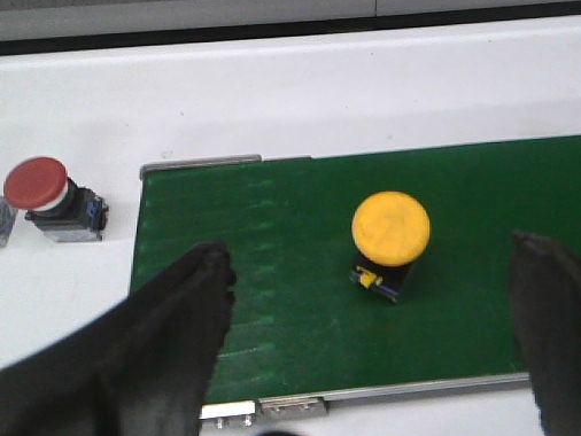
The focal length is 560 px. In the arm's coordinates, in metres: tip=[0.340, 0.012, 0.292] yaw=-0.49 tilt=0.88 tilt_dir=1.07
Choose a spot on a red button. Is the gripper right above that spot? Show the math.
Red button: at (37, 183)
Spot straight below the gripper: (345, 422)
Error right in the image ≈ -0.203 m
Error up in the image ≈ 0.130 m
Image right, in the arm's axes = (cos(yaw), sin(yaw)) = (cos(-0.49), sin(-0.49)) = (0.882, -0.471)
Image up, in the arm's axes = (-sin(yaw), cos(yaw)) = (0.471, 0.882)
Move = error right * image right + error up * image up = -0.203 * (0.882, -0.471) + 0.130 * (0.471, 0.882) = (-0.118, 0.210) m
Target = tip + move = (0.340, 0.012) + (-0.118, 0.210) = (0.222, 0.222) m
Length of the move = sqrt((-0.118)^2 + 0.210^2) = 0.241 m
Lined up (within 0.02 m)? 0.241 >= 0.02, so no
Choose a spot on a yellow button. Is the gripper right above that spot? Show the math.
Yellow button: at (392, 228)
Spot straight below the gripper: (345, 422)
Error right in the image ≈ 0.018 m
Error up in the image ≈ 0.080 m
Image right, in the arm's axes = (cos(yaw), sin(yaw)) = (cos(-0.49), sin(-0.49)) = (0.882, -0.471)
Image up, in the arm's axes = (-sin(yaw), cos(yaw)) = (0.471, 0.882)
Move = error right * image right + error up * image up = 0.018 * (0.882, -0.471) + 0.080 * (0.471, 0.882) = (0.054, 0.062) m
Target = tip + move = (0.340, 0.012) + (0.054, 0.062) = (0.394, 0.074) m
Length of the move = sqrt(0.054^2 + 0.062^2) = 0.082 m
Lined up (within 0.02 m)? 0.082 >= 0.02, so no
